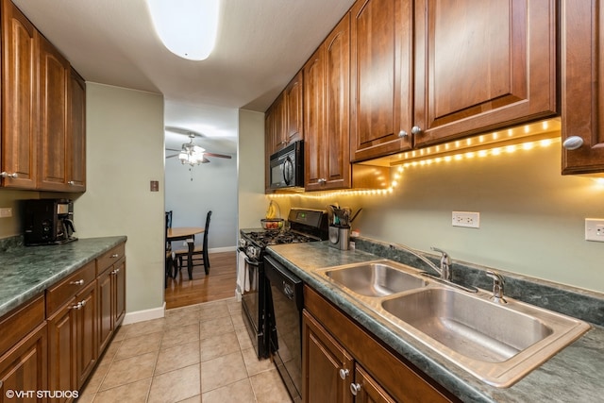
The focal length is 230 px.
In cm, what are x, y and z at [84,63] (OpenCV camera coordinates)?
(-183, -116, 198)

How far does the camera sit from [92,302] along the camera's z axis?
1.66 meters

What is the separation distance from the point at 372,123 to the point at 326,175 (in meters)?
0.53

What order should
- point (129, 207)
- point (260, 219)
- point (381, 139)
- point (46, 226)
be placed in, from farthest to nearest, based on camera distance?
point (260, 219), point (129, 207), point (46, 226), point (381, 139)

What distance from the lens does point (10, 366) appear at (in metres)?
0.94

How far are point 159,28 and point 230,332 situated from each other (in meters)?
2.48

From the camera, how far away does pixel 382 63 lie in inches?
46.6

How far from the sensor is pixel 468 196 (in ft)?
3.84

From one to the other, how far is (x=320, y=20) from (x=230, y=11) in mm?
561

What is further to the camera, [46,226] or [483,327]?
[46,226]

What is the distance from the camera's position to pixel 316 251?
5.62ft

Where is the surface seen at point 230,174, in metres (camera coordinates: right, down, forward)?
(-1.73, -0.67, 5.70)

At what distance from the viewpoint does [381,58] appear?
3.91 ft

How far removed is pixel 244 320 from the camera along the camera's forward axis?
2.46 m

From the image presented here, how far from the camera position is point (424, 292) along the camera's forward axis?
1063 mm

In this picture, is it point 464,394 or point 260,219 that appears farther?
point 260,219

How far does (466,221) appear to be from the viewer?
3.83ft

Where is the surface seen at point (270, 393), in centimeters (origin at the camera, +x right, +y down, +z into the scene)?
(-21, 130, 159)

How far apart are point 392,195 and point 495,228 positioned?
2.00 ft

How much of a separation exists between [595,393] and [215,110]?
11.2 feet

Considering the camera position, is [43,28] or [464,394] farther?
[43,28]

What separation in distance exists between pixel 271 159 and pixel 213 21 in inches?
53.6

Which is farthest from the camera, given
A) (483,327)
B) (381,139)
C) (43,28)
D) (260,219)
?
(260,219)
